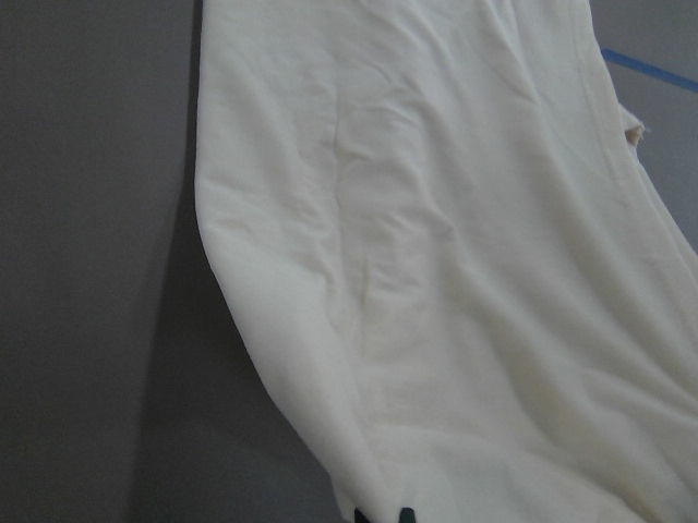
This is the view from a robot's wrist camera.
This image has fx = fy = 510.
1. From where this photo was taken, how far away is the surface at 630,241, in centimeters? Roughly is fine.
31 centimeters.
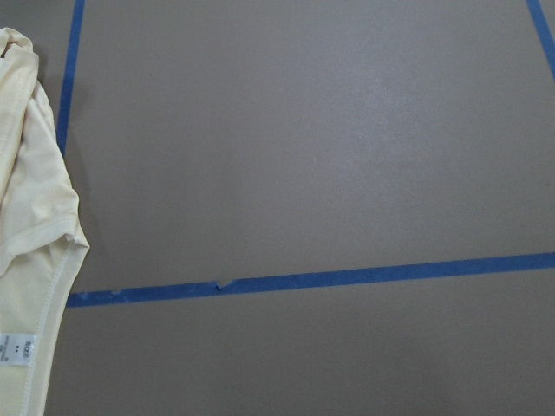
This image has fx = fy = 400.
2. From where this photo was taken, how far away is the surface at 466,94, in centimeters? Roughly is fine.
31 centimeters.
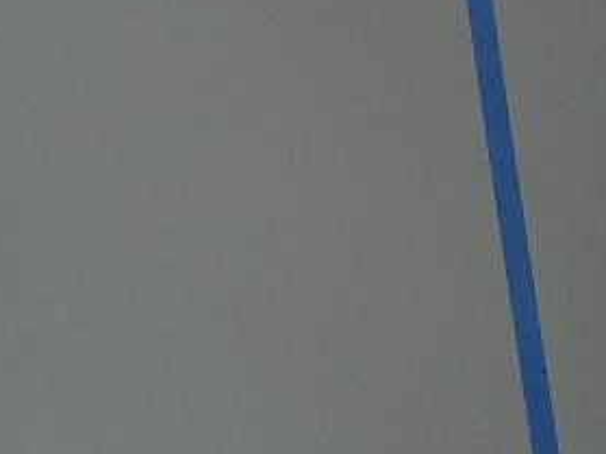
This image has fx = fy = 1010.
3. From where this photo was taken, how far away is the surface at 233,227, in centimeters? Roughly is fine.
40 centimeters.
